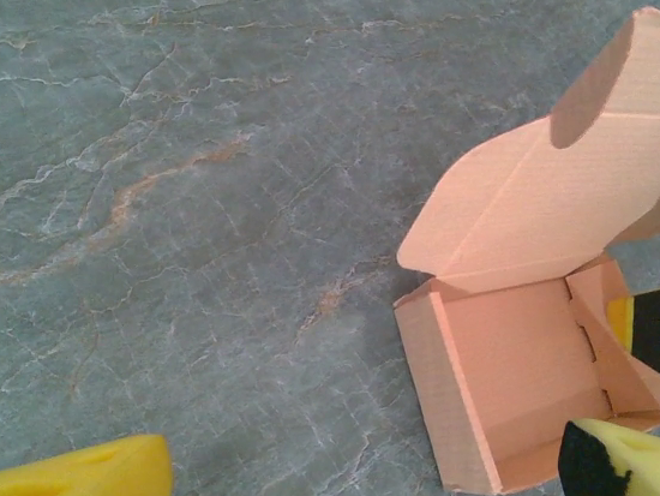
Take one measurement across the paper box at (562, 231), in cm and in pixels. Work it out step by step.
Actual size ≈ 18.9 cm
Opposite edges: (491, 493), (618, 32)
Size in pixels = √((618 - 491)² + (493 - 32)²) = 478 px
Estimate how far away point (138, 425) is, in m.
0.202
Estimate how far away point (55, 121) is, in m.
0.227
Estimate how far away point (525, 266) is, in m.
0.283
